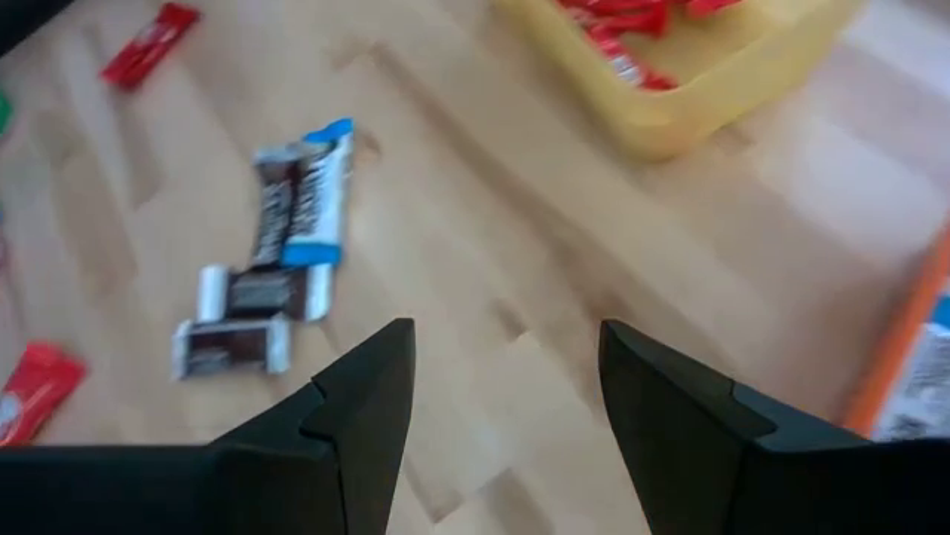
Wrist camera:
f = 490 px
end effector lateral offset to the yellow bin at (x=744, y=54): Right: 93mm
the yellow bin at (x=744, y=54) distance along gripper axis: 104mm
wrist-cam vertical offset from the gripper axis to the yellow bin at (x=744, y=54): Up: 66mm
